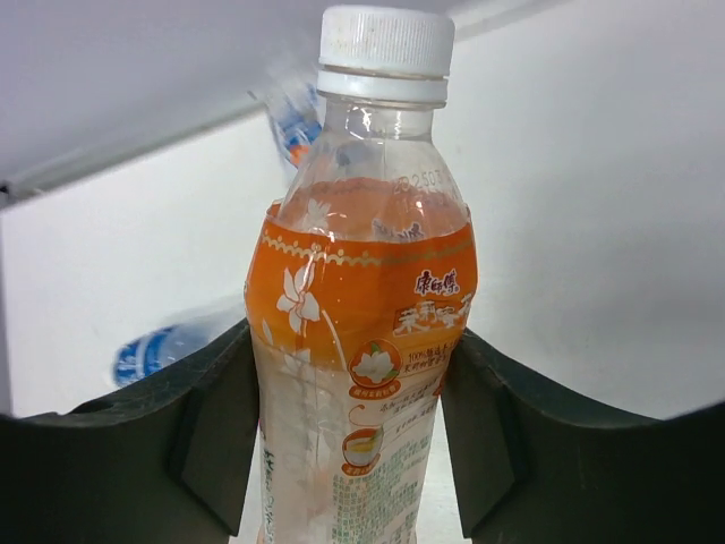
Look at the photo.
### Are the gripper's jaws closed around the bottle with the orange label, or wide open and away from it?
Closed around it

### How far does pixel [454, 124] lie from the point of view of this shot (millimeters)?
About 358 mm.

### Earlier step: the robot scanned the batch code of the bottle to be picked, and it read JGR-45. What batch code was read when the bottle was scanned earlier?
JGR-45

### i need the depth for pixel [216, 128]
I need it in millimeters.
About 465 mm.

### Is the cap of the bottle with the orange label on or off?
On

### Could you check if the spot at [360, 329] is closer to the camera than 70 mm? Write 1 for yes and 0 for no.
0

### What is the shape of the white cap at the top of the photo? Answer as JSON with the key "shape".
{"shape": "cylindrical"}

